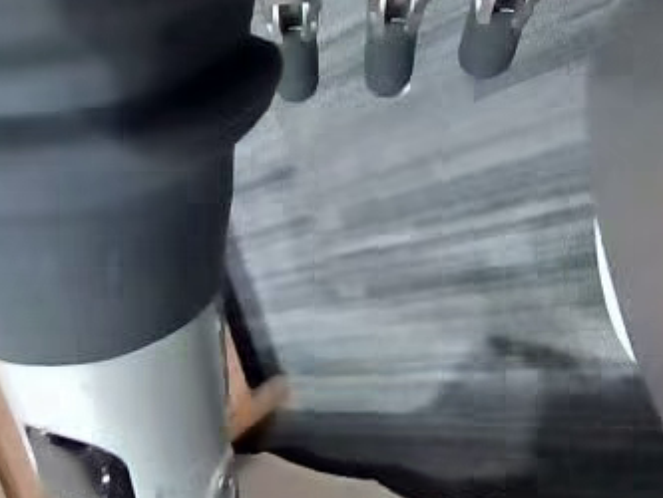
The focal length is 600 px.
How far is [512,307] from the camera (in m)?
0.665

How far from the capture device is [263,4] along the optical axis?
140mm

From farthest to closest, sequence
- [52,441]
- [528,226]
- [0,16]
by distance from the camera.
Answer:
[528,226] → [52,441] → [0,16]

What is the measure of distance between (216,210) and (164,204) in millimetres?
10

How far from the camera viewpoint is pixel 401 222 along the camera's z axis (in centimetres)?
70.3

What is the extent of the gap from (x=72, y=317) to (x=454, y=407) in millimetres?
724

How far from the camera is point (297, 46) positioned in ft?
0.536

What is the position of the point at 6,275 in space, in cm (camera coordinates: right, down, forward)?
(-3.5, 0.3, 6.2)

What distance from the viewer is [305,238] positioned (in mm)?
785

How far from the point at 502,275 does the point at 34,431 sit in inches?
24.54

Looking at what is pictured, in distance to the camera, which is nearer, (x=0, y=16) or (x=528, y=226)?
(x=0, y=16)

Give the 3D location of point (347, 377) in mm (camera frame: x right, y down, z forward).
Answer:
(21, 172, 818)

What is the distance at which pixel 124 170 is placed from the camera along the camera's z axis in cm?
5.8

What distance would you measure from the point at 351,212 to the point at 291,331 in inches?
8.27

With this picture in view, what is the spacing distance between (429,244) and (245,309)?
12.40 inches

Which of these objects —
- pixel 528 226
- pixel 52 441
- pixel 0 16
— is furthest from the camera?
pixel 528 226

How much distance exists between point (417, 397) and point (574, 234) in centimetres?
29.1

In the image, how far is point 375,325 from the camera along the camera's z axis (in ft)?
2.520

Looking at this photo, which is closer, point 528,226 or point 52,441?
point 52,441

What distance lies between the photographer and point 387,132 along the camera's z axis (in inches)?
26.62

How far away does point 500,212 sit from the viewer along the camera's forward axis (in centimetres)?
63.8

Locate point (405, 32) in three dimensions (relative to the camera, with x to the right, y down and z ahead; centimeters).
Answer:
(2.2, -6.5, 17.9)
